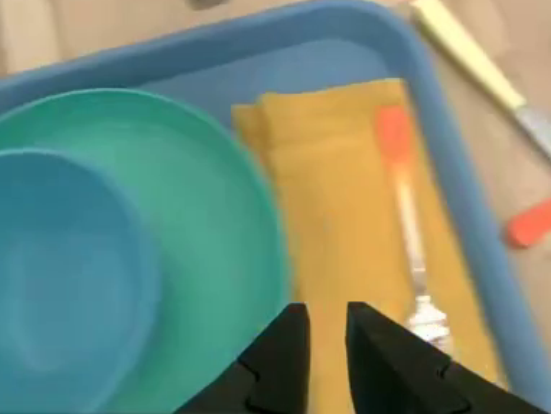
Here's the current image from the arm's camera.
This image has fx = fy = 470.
Which way in the image should the knife @ (508, 95) be dragged so it ends up nearer the fork @ (407, 225), right or left? left
To correct an aim that landed on the fork @ (407, 225) when the knife @ (508, 95) was the target, which way in the image should it move, right or left? right
